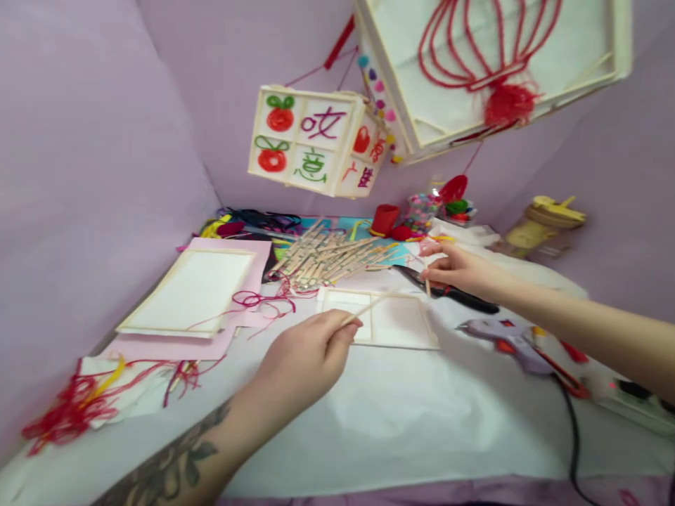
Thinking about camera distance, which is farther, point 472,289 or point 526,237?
point 526,237

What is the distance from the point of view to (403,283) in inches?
17.06

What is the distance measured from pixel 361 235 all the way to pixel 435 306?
28.0cm

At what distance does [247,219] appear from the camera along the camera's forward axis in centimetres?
57.1

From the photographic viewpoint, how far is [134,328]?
0.978 feet

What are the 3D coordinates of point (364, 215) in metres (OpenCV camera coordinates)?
(0.081, -0.149, 0.651)

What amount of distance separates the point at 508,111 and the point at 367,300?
366mm

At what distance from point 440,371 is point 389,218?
406 mm

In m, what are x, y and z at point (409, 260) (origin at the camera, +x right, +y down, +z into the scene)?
(0.163, 0.022, 0.498)

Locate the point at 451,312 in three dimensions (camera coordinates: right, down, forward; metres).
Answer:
(0.201, 0.139, 0.388)

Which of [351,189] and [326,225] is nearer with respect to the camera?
[351,189]

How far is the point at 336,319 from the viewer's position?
0.688 feet

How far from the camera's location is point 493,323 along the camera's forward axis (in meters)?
0.35

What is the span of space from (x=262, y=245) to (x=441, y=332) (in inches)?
15.67

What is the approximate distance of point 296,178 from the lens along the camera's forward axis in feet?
1.08

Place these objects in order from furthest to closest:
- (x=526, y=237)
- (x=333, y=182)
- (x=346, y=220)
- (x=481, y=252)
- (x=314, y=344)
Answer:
(x=346, y=220) → (x=481, y=252) → (x=526, y=237) → (x=333, y=182) → (x=314, y=344)

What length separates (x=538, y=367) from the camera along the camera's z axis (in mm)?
310

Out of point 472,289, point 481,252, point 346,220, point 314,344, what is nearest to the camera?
point 314,344

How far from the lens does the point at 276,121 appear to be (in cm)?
30.6

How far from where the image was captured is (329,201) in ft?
2.03

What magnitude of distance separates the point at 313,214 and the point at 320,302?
1.122 feet

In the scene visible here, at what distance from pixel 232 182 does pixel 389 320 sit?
61.1 cm

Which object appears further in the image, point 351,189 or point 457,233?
point 457,233
